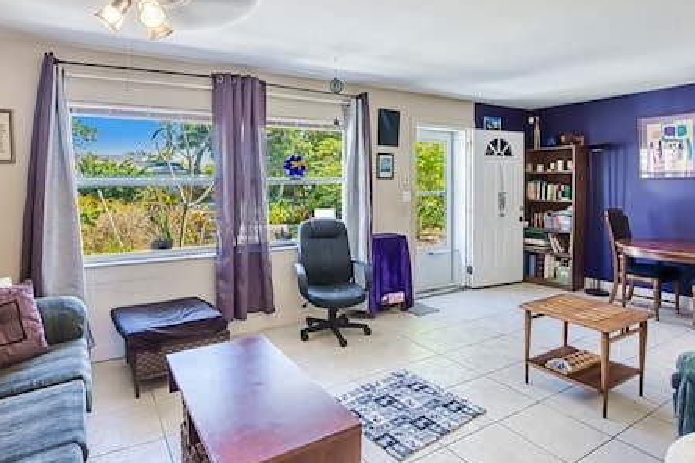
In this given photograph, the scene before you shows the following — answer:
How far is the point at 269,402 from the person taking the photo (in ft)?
5.47

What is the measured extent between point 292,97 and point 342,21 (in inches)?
54.4

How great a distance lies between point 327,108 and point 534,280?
3662 millimetres

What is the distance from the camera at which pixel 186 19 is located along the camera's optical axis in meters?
2.34

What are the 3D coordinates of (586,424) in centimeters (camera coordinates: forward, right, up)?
(255, 130, -105)

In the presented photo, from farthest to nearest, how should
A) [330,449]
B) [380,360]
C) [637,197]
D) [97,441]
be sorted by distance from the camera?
[637,197]
[380,360]
[97,441]
[330,449]

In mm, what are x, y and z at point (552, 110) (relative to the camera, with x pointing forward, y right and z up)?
(5929, 2754, 1670)

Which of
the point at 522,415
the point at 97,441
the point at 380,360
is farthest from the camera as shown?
the point at 380,360

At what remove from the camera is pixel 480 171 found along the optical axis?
5342 mm

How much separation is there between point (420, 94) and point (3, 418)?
4.53 meters

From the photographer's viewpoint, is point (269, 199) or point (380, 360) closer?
point (380, 360)

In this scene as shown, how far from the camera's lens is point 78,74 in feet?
9.28

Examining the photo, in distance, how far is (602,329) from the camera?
2539mm

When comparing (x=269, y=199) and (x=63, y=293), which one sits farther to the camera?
(x=269, y=199)

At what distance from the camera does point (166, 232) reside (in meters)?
3.45

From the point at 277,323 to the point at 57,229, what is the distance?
6.50ft

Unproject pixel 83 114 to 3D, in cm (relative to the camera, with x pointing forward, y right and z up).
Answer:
(300, -203, 89)

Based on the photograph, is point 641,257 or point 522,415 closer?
point 522,415

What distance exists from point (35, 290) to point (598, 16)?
405cm

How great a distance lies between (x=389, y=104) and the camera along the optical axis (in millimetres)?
4548

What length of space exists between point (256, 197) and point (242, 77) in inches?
40.4

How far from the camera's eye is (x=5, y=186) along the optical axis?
271cm

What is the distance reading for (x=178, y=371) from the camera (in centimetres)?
191
